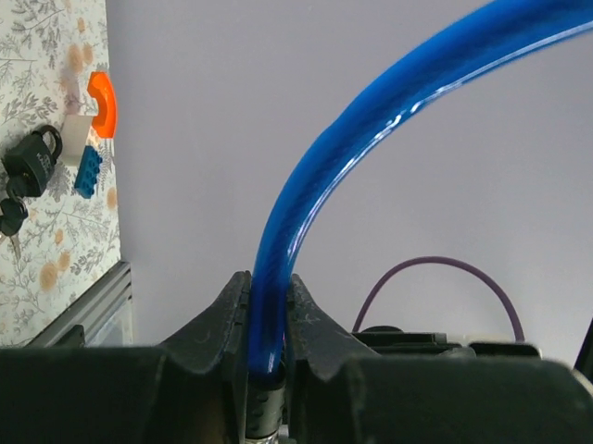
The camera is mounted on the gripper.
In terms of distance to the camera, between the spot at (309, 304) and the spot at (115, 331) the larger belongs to the spot at (115, 331).
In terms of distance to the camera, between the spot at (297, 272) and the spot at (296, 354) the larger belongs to the spot at (297, 272).
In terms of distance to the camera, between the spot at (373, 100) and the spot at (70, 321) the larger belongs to the spot at (70, 321).
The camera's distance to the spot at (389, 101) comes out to 3.5 inches.
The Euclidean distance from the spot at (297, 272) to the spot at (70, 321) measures 15.9 inches.
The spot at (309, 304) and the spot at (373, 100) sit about 2.1 inches from each other.
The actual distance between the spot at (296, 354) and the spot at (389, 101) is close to 2.2 inches.
